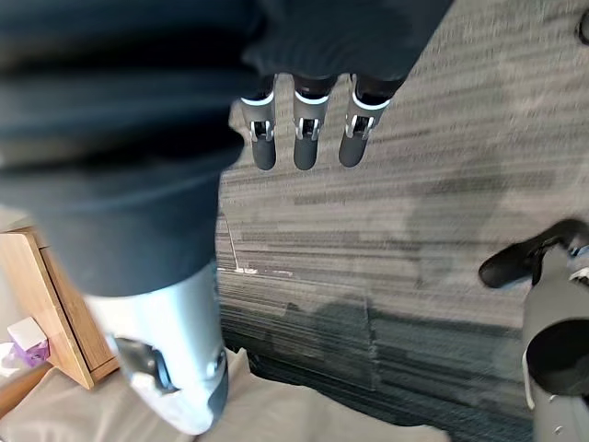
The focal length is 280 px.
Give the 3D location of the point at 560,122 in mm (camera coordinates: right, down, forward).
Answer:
(450, -182, 450)

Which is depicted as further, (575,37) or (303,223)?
(303,223)

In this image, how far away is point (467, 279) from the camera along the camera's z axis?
22.57 inches

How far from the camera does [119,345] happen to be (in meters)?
0.08

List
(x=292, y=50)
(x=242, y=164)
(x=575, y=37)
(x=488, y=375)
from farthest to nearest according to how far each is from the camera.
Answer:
(x=242, y=164) → (x=488, y=375) → (x=575, y=37) → (x=292, y=50)

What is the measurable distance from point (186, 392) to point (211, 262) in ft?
0.15

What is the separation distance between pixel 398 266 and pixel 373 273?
6.3 centimetres

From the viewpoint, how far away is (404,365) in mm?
686

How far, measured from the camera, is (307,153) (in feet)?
0.59

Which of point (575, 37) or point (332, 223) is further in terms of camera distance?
point (332, 223)

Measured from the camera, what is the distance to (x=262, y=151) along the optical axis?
0.17 meters

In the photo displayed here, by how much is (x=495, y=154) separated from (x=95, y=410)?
41.38 inches

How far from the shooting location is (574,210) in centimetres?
47.0

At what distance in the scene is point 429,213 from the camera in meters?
0.58

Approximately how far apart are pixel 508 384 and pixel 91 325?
3.255 feet

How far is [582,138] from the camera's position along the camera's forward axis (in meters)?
0.44

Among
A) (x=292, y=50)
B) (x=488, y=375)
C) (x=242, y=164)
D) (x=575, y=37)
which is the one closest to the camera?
(x=292, y=50)

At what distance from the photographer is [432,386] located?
660mm

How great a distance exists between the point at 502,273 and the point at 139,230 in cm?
63.2

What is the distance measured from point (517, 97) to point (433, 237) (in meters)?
0.28

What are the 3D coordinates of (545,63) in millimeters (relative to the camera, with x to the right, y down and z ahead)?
(416, -270, 437)

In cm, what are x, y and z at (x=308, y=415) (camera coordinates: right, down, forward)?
(4.8, 40.8, 61.7)

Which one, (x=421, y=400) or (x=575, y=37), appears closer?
(x=575, y=37)
